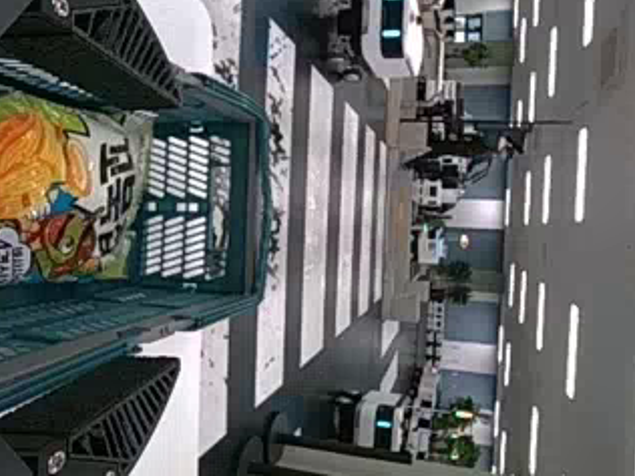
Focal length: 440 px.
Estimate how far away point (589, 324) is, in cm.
519.2
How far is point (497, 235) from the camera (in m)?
13.052
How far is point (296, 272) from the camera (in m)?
3.062
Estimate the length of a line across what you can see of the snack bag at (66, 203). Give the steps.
Real size: about 14.3 cm
Edges: (65, 106), (67, 279)
Size in pixels = sqrt((67 - 65)^2 + (279 - 106)^2) = 173 px
